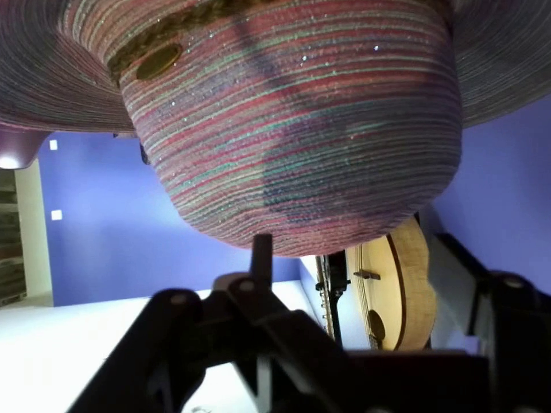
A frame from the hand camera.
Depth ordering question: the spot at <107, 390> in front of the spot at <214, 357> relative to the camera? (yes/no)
Yes.
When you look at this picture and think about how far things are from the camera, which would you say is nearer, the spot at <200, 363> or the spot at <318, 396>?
The spot at <318, 396>.
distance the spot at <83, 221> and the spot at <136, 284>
95.1 cm.
